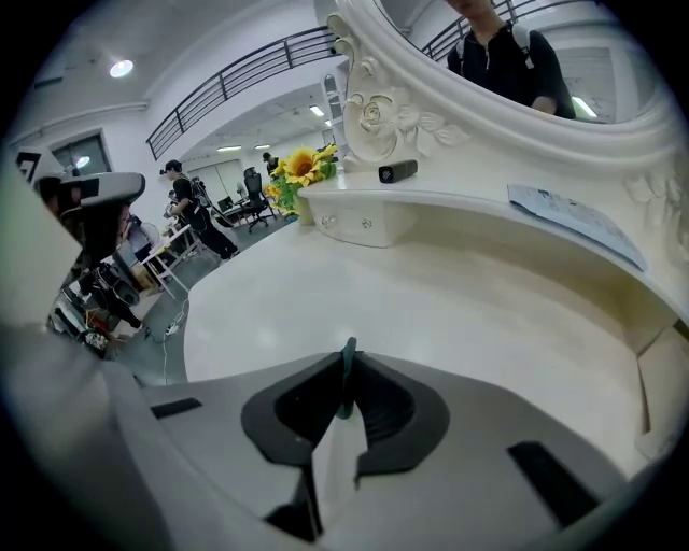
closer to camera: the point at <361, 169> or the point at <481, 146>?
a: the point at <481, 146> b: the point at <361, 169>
a
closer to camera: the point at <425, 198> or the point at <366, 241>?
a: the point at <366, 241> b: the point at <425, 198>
b
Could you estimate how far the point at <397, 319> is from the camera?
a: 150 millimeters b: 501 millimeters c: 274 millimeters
a
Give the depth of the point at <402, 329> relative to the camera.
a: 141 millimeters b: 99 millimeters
a
